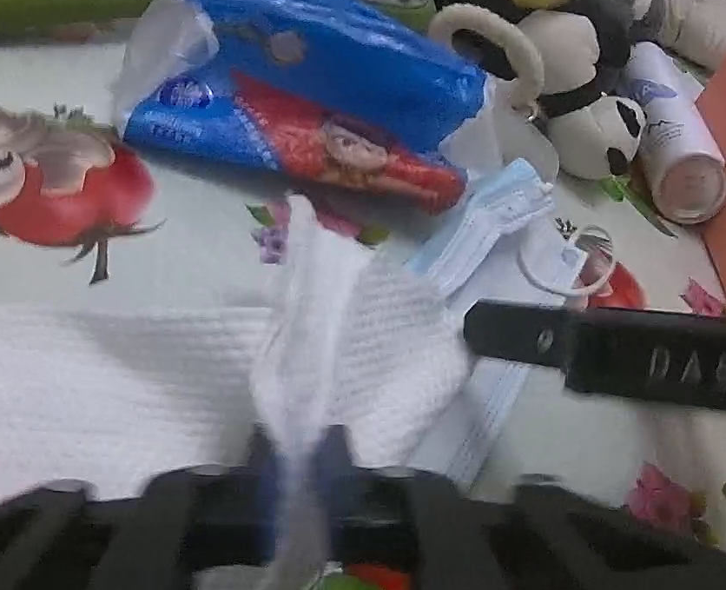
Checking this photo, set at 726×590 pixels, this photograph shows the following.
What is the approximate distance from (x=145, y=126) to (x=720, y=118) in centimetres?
42.5

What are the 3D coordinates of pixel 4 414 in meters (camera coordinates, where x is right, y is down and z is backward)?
(-0.092, 0.031, -0.148)

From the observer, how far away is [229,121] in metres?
0.241

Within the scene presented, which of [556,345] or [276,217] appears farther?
[276,217]

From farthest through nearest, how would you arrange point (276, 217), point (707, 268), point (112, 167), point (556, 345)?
point (707, 268) > point (276, 217) > point (112, 167) > point (556, 345)

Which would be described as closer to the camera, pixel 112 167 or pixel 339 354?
pixel 339 354

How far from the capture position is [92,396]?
0.159 meters

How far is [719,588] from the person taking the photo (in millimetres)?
64

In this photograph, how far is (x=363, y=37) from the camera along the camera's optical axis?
0.814ft

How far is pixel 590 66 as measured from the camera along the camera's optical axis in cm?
35.3

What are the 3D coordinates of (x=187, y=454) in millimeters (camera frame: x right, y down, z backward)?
(-43, 40, -155)

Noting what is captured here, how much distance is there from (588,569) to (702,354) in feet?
0.307

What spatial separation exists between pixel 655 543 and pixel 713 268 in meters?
0.384

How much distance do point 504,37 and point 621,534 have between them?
298 mm

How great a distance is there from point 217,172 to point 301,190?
0.116 feet

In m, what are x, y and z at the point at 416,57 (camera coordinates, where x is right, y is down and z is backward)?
(0.023, -0.097, -0.254)

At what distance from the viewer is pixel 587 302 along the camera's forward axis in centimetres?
30.1

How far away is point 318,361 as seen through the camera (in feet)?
0.513

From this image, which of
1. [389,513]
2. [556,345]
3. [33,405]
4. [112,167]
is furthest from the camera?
[112,167]

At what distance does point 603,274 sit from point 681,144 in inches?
5.57

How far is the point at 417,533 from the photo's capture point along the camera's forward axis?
0.280 feet

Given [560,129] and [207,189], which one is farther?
[560,129]

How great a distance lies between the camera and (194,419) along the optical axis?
0.528 feet
